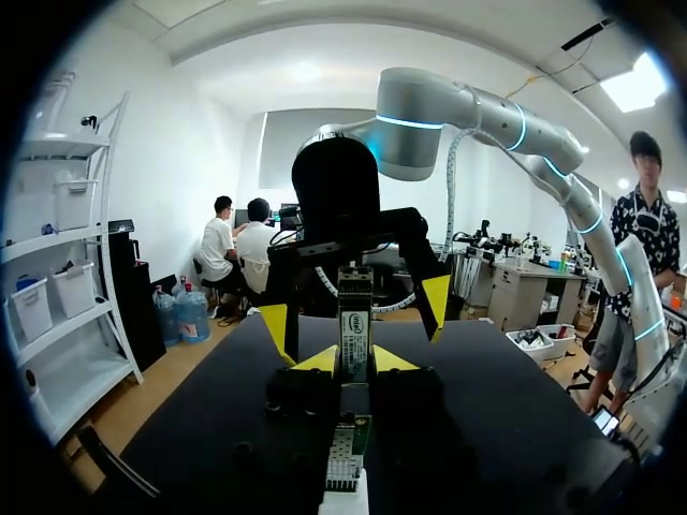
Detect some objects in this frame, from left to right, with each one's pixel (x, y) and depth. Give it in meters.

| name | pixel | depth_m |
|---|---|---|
| blue water bottle | [191, 305] | 1.420 |
| office chair | [216, 287] | 1.965 |
| computer monitor | [240, 216] | 2.836 |
| gray desk | [516, 297] | 1.468 |

